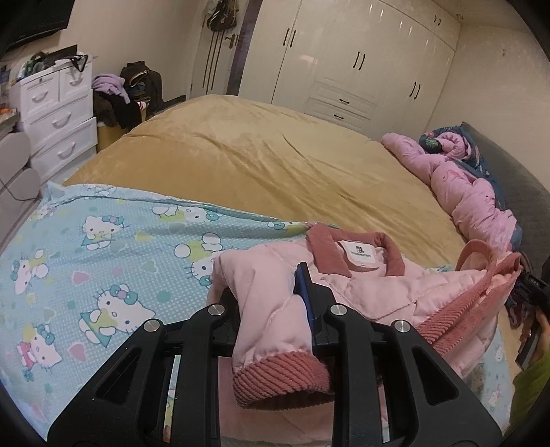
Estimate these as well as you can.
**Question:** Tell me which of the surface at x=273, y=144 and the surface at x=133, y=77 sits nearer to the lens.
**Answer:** The surface at x=273, y=144

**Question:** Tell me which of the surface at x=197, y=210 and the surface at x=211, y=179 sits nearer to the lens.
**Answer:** The surface at x=197, y=210

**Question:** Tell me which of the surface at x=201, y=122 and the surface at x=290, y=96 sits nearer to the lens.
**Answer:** The surface at x=201, y=122

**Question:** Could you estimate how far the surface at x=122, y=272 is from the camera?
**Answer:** 27.2 cm

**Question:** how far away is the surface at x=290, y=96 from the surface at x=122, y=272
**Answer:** 240.6 cm

